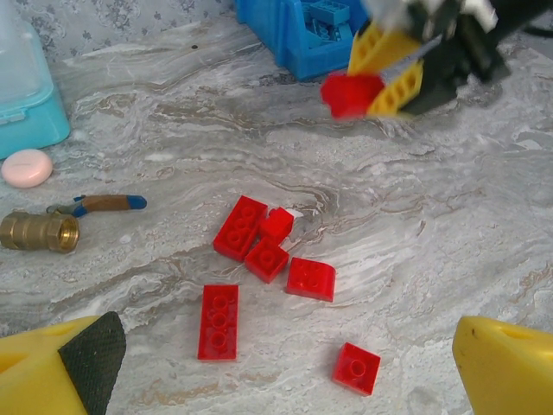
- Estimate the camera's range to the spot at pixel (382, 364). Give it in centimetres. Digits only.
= 30.5
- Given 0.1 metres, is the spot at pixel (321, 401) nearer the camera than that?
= nope
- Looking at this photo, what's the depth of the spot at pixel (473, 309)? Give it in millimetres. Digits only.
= 339
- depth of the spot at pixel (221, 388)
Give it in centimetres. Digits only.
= 28.6
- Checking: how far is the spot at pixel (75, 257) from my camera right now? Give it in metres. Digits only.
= 0.340
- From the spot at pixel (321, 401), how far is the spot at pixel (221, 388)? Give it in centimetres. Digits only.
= 8.6
